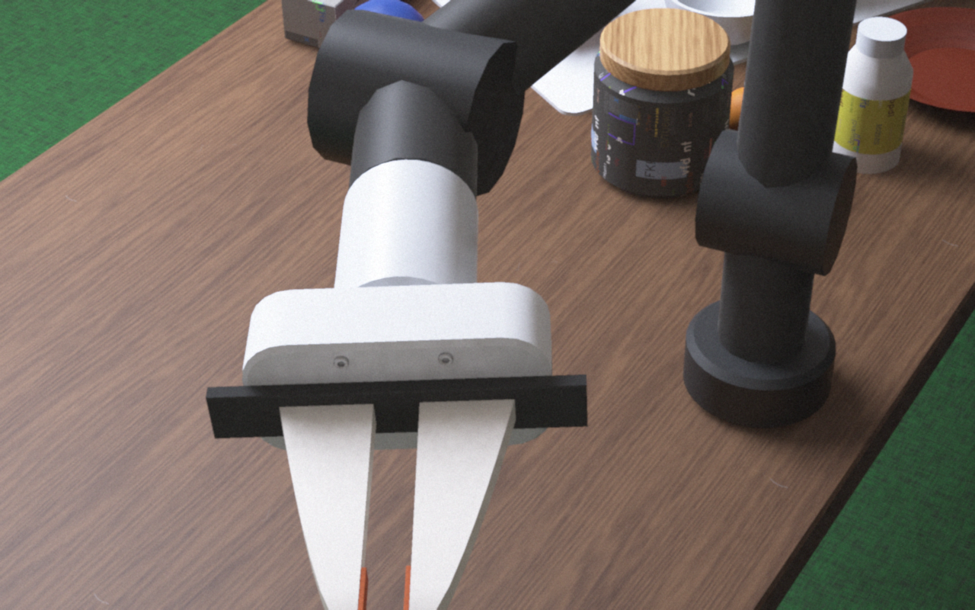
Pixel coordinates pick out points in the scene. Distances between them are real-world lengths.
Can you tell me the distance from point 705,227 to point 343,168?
0.338 m

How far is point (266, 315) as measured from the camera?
0.590 m

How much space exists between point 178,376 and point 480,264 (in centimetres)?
20.0

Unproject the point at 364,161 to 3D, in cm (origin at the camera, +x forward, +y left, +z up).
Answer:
(66.1, 4.6, 5.3)

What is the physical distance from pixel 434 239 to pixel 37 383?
1.520ft

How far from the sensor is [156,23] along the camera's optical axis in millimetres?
2878

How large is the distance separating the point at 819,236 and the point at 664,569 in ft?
0.604

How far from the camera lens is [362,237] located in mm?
621

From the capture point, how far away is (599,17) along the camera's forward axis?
0.735 metres

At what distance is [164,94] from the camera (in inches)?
49.21

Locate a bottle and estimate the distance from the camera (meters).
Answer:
(875, 97), 1.129 meters

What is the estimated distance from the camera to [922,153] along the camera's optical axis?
118.4cm

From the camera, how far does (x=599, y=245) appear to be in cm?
110.7

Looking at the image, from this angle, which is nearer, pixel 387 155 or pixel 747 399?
pixel 387 155

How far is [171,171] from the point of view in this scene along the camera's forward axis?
3.856 ft

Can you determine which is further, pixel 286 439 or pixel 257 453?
pixel 257 453

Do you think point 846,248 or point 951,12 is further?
point 951,12

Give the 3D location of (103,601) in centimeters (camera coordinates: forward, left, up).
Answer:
(87.9, 19.0, -14.7)
